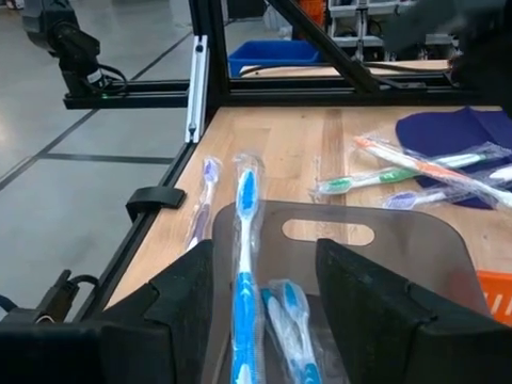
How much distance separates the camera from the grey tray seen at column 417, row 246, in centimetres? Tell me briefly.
I'd say 19.8 cm.
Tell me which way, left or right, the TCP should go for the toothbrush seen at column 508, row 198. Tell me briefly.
The answer is right.
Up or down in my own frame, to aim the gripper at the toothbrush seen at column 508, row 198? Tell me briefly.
Move the gripper down.
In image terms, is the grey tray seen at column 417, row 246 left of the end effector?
nope
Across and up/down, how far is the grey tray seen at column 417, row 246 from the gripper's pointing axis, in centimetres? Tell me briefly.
It's 9.8 cm to the right and 4.3 cm down.
